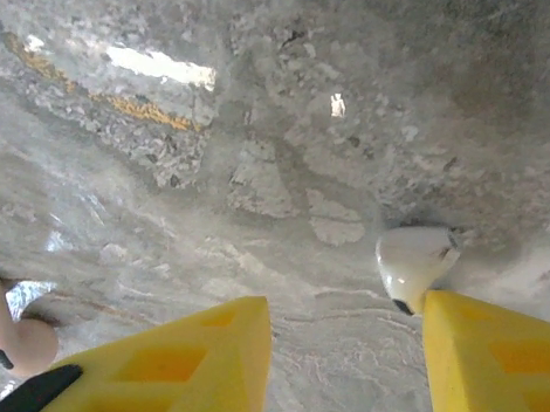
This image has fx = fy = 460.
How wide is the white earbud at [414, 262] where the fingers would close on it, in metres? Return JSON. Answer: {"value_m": 0.015}
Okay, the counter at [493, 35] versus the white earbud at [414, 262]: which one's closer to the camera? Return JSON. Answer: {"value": "counter"}
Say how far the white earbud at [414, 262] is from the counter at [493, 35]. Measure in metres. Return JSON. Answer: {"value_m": 0.049}
